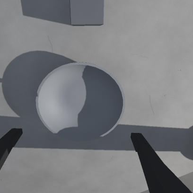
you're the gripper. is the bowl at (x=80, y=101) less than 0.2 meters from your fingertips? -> Yes.
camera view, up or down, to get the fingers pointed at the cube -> Head up to aim at the cube.
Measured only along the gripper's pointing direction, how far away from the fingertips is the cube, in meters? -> 0.06 meters in the pointing direction.
